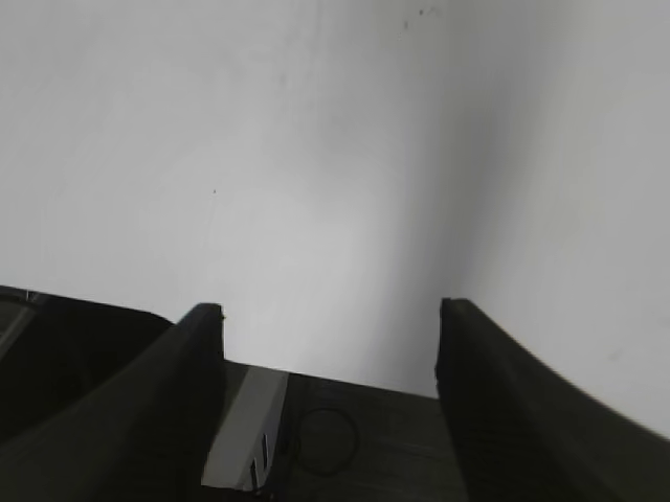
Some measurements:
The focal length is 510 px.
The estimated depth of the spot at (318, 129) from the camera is 30.5 cm.
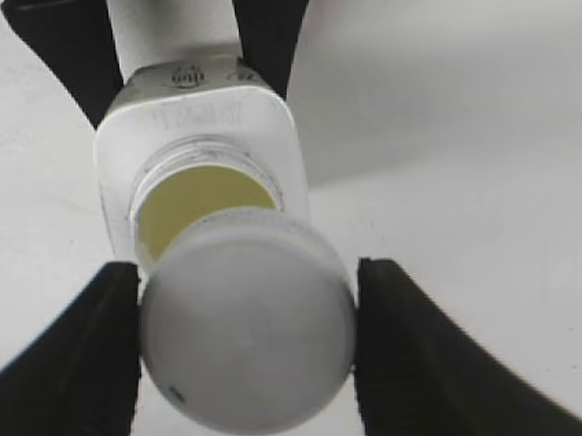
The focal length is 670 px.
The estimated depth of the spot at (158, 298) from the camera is 11.5 cm.
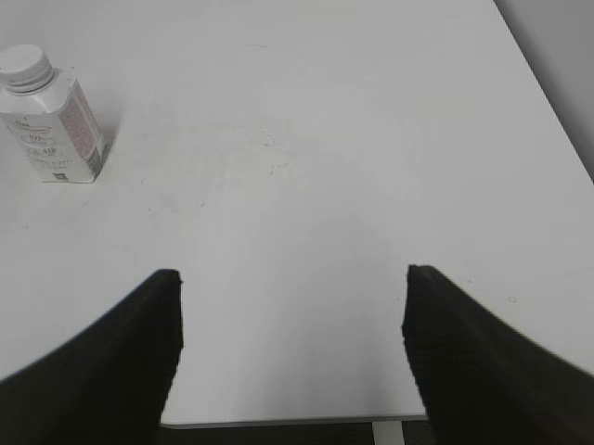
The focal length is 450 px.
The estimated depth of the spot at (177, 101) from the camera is 51.7 cm.
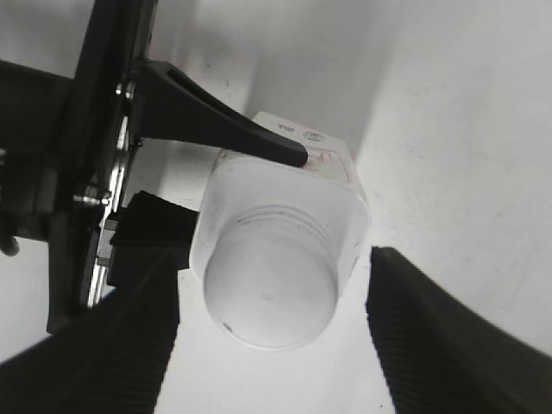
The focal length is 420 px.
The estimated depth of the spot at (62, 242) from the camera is 16.3 cm.
